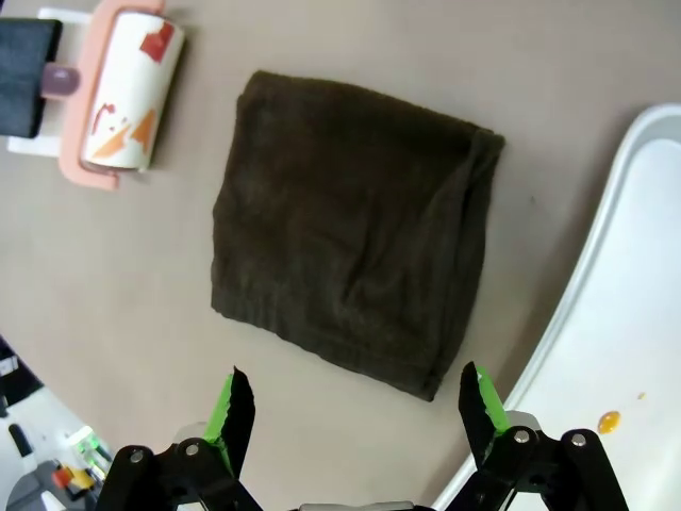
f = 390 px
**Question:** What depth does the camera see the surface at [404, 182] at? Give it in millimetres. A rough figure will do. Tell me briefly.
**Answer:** Looks like 194 mm.

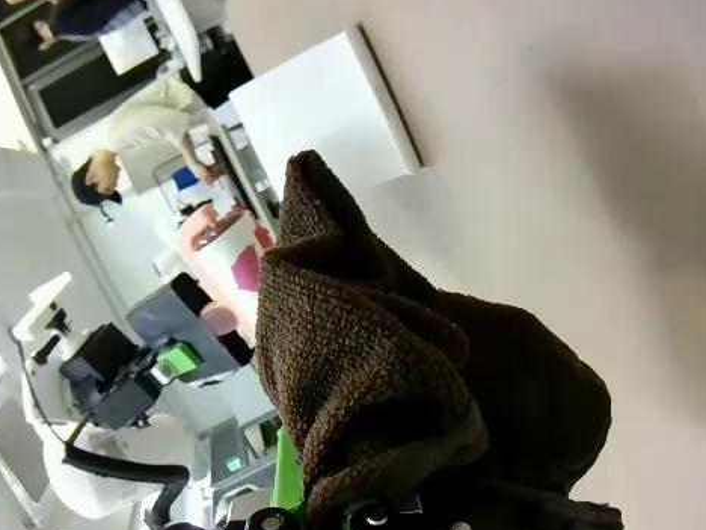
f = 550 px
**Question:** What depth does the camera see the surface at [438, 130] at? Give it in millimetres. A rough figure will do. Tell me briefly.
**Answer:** Looks like 322 mm.

